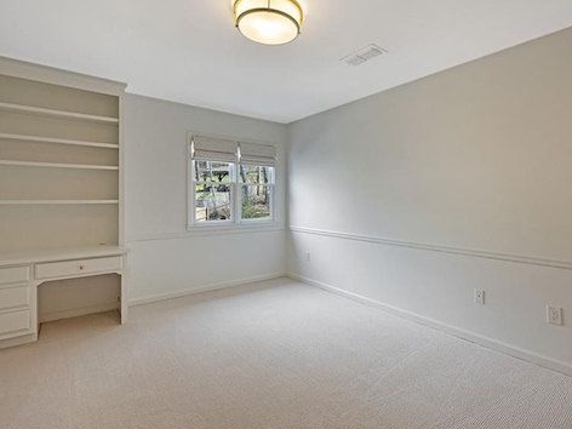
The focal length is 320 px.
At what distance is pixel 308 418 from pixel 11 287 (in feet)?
8.73

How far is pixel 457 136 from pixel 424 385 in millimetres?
2109

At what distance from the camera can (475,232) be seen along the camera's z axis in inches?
108

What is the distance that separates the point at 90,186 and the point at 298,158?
8.73 ft

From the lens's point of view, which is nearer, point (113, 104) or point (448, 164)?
point (448, 164)

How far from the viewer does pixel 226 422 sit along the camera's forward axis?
1.89 m

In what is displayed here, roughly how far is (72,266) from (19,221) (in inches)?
28.8

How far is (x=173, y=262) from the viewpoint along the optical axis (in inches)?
165

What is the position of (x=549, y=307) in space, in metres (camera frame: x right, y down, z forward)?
(1.98, 0.69, 2.29)

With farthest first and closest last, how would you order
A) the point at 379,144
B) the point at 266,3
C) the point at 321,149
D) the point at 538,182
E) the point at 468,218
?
1. the point at 321,149
2. the point at 379,144
3. the point at 468,218
4. the point at 538,182
5. the point at 266,3

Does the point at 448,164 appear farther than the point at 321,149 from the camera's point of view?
No

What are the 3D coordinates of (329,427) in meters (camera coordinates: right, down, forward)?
(0.25, 1.18, 1.81)

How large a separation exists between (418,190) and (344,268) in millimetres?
1426

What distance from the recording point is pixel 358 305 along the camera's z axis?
3761mm

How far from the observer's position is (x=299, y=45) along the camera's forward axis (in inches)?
99.5

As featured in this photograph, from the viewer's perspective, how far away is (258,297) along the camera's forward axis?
4.14m

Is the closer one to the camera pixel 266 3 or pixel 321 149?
pixel 266 3

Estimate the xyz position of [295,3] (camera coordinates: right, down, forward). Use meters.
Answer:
(0.06, -1.29, 1.94)

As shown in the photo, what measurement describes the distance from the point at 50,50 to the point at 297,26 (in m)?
2.17

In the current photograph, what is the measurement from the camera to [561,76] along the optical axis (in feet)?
7.11

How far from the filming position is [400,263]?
340cm

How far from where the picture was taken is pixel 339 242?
4.18 meters

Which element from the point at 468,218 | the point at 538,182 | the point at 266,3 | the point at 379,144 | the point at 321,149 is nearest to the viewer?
the point at 266,3
